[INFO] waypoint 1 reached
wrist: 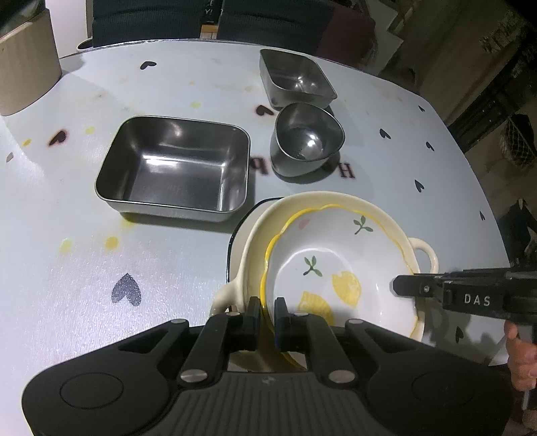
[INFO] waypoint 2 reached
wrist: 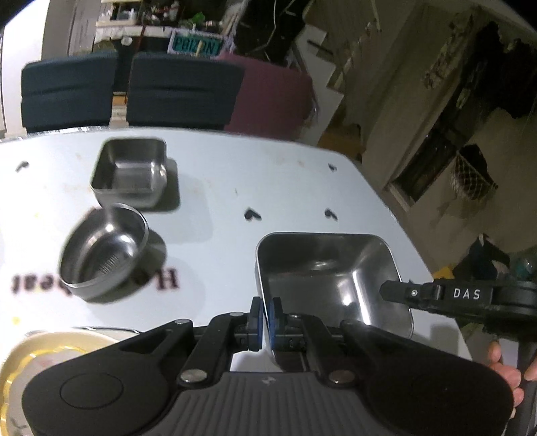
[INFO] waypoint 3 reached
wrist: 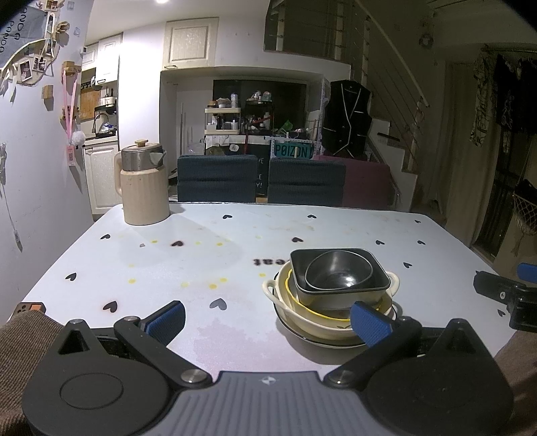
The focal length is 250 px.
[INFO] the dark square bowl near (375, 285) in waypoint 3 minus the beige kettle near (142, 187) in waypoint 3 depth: -281 millimeters
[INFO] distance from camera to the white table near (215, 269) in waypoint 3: 500 millimeters
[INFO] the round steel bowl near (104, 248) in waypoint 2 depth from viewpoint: 250 millimeters
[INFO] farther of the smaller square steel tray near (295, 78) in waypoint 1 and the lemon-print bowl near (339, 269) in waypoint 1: the smaller square steel tray
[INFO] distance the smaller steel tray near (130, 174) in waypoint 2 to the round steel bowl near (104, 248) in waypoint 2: 156 millimeters
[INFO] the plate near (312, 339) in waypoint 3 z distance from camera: 332 millimeters
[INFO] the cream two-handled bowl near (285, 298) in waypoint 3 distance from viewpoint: 357 millimeters
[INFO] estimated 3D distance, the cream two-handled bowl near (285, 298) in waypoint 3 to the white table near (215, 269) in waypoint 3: 196 millimeters
